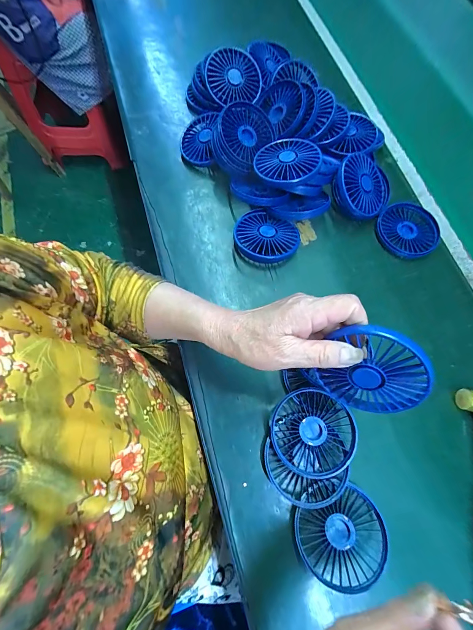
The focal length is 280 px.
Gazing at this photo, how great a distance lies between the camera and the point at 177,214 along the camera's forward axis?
1.355 ft

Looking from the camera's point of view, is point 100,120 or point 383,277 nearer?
point 383,277

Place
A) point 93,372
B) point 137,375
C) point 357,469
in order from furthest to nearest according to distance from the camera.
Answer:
1. point 357,469
2. point 137,375
3. point 93,372

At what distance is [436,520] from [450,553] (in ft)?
0.094

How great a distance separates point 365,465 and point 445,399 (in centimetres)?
12.8

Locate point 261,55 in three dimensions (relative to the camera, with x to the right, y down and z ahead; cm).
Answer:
(4.2, -42.7, 46.4)

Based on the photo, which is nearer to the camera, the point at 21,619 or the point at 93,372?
the point at 21,619

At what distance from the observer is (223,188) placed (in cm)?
42.9

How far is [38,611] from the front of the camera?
0.145m

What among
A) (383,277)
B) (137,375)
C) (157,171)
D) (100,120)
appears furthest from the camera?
(100,120)

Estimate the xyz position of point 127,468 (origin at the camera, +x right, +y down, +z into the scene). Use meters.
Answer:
(-0.081, 0.115, 0.211)

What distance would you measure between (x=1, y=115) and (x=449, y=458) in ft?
4.535

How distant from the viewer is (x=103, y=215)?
1.265 m

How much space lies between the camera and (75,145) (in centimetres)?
110.8

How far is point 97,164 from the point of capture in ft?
3.947

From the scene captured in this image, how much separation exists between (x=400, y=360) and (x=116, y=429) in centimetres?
21.7

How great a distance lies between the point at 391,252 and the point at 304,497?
0.339 m

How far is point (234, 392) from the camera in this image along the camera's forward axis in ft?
1.121

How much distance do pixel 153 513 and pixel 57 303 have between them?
180 mm

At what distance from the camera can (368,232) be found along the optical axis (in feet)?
1.373

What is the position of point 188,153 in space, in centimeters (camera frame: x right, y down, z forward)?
(-7.6, -25.5, 44.5)

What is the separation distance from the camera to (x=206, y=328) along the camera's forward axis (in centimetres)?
25.0

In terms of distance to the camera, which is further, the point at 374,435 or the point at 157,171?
the point at 157,171
